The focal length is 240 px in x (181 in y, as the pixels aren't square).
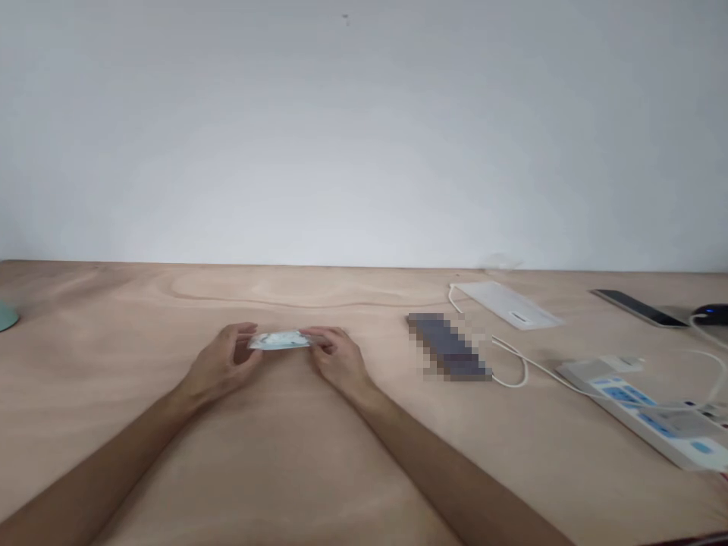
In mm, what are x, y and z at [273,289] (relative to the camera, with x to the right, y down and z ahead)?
(-204, 51, 512)

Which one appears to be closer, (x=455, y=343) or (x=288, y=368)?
(x=288, y=368)

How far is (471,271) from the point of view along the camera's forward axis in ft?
2.82

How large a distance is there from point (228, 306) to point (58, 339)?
0.27 meters

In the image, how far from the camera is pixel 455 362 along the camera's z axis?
0.47m

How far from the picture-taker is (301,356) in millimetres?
383

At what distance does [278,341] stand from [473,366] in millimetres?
340

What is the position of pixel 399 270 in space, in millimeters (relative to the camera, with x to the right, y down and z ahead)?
(92, -9, 743)

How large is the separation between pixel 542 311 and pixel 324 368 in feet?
2.00

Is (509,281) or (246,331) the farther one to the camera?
(509,281)

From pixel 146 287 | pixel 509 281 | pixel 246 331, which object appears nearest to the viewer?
pixel 246 331

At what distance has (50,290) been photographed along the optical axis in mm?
324

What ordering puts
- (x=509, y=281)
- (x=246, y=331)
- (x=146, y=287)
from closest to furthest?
(x=246, y=331)
(x=146, y=287)
(x=509, y=281)

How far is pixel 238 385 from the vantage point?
0.892 feet

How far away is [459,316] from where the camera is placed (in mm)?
591

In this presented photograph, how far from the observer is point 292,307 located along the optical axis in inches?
18.98

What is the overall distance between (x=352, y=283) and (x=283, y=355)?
306mm

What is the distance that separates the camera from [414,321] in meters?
0.52

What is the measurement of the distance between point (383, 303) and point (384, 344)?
142 mm

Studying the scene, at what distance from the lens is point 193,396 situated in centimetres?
23.8

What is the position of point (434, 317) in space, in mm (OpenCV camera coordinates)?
(134, 119, 539)

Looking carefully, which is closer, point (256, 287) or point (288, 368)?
point (288, 368)

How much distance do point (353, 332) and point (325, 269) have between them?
0.25 metres
